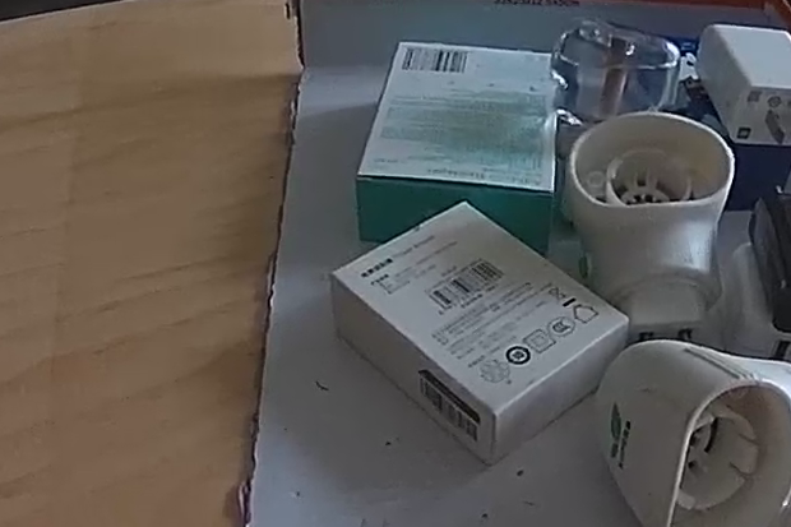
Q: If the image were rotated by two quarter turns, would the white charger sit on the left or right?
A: left
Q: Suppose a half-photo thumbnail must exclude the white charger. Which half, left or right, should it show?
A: left
